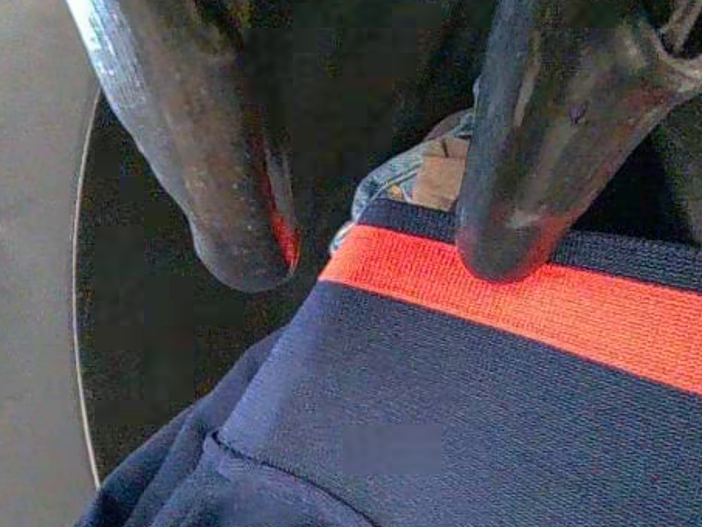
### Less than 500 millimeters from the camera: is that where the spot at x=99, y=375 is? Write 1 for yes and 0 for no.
1

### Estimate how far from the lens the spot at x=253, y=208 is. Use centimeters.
7.9 centimeters

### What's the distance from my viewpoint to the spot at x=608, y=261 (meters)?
0.102 meters

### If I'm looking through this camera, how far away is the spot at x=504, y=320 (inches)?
4.3 inches

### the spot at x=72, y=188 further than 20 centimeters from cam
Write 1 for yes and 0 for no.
1

